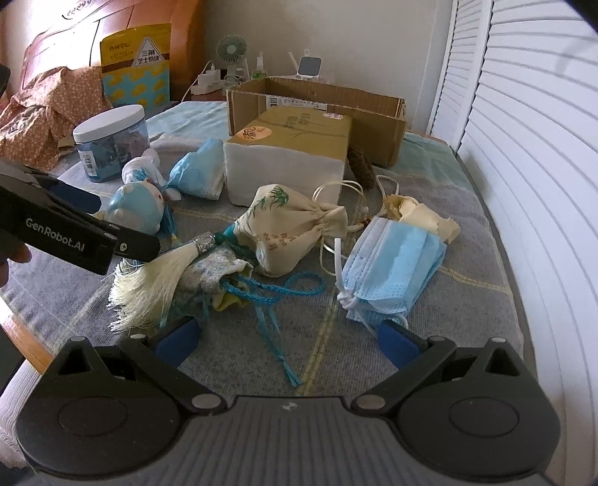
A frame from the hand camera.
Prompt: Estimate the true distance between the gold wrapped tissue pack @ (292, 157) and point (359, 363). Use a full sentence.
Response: The segment joining the gold wrapped tissue pack @ (292, 157) and point (359, 363) has a length of 14.8 centimetres.

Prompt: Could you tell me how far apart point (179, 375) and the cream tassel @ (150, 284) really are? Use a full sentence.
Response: Between point (179, 375) and the cream tassel @ (150, 284), the distance is 9.7 centimetres.

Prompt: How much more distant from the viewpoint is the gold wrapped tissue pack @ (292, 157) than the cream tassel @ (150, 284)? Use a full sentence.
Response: Relative to the camera, the gold wrapped tissue pack @ (292, 157) is deeper than the cream tassel @ (150, 284) by 5.2 centimetres.

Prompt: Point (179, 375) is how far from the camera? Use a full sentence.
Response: By my estimate, point (179, 375) is 6.5 centimetres from the camera.

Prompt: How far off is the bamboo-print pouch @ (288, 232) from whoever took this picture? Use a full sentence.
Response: The depth of the bamboo-print pouch @ (288, 232) is 17.6 centimetres.

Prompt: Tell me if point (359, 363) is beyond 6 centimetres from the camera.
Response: Yes

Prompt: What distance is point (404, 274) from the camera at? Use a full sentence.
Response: Point (404, 274) has a depth from the camera of 14.5 centimetres.

